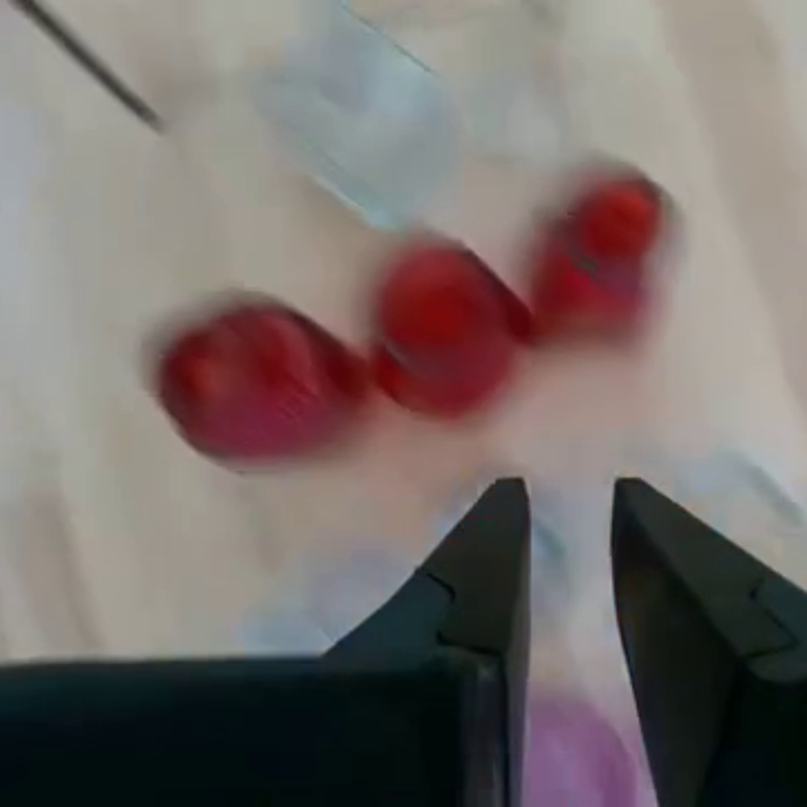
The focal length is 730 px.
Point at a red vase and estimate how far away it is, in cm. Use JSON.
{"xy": [263, 384], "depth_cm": 22.1}
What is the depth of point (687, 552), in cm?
8.0
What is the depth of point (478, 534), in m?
0.085
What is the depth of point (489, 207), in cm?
36.5
